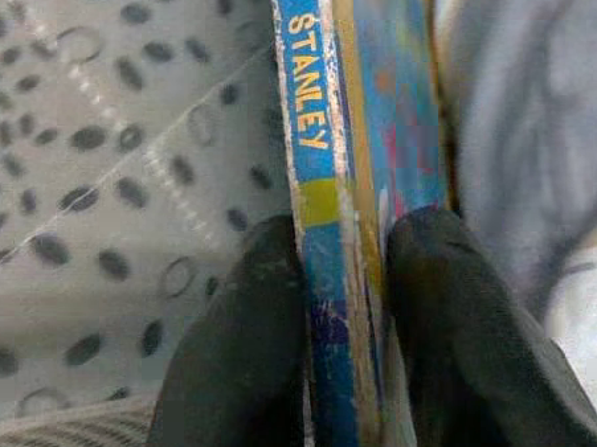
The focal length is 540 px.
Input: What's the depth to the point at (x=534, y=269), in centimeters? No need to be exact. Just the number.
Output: 19
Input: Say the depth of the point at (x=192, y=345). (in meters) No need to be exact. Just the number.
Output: 0.07
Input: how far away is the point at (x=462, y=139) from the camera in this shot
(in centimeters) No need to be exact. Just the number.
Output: 22
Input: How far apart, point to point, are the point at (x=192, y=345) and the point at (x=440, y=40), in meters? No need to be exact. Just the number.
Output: 0.19
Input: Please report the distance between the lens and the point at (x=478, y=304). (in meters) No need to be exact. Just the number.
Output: 0.07
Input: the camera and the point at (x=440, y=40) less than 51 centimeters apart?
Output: Yes
